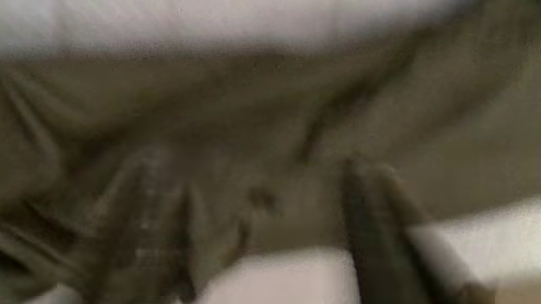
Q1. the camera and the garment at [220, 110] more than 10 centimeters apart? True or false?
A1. true

